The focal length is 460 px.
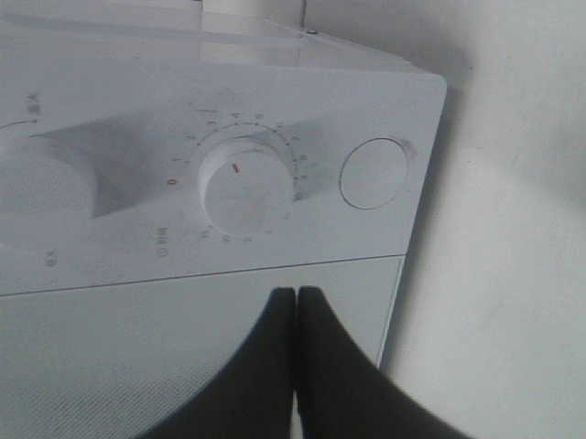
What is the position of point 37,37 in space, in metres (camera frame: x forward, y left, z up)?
(0.176, 0.098, 0.063)

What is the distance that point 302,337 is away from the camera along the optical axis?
0.096m

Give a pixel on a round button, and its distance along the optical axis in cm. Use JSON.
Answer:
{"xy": [373, 173], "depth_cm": 21.2}

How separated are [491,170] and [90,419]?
221 millimetres

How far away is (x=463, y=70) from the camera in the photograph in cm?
22.1

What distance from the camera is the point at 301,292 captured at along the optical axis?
0.114m

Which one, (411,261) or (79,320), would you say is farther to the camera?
(411,261)

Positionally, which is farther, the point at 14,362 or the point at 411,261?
the point at 411,261

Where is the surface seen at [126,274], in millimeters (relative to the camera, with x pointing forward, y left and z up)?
(195, 71, -31)

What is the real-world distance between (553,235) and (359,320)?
0.112m

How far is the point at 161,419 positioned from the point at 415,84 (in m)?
0.206

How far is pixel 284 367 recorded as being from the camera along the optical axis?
0.081m

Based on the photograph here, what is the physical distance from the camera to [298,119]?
0.620 feet

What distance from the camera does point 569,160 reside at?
168 mm

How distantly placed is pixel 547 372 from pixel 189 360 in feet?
0.516

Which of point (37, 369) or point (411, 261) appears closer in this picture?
point (37, 369)

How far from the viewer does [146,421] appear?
235mm

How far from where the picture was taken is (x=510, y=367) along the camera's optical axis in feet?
0.645
